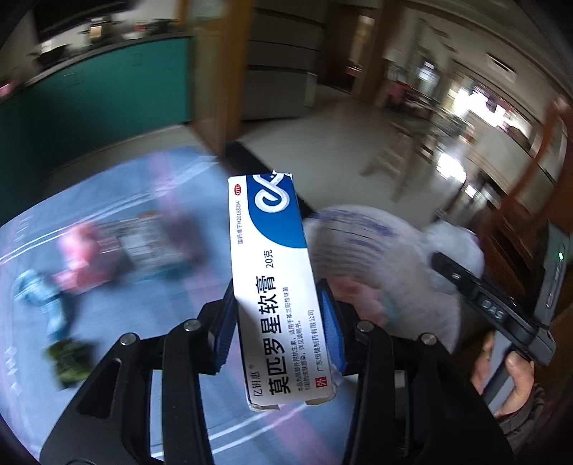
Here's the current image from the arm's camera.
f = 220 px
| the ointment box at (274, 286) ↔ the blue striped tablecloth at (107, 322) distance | 186 mm |
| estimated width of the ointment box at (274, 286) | 39 mm |
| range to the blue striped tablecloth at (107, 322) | 156 mm |
